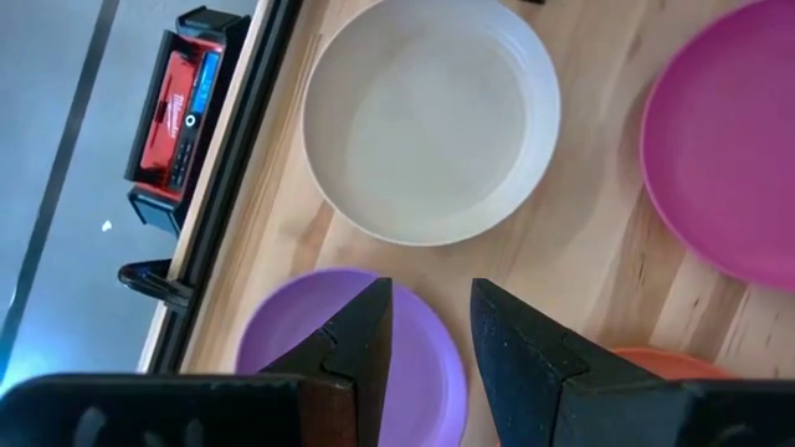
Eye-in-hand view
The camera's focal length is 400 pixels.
Ignoring sideways offset, the pink plate at (x=718, y=119) is ahead of the fingertips along the gripper's axis by 20 cm.
For the TCP to aim directly at the pink plate at (x=718, y=119), the required in-plane correction is 22 cm right and 3 cm up.
In the gripper's forward direction, the gap from the tips to the purple plate at (x=424, y=421) measures 16 cm.
From the hand camera's perspective, the purple plate at (x=424, y=421) is offset from the gripper centerline by 20 cm down.
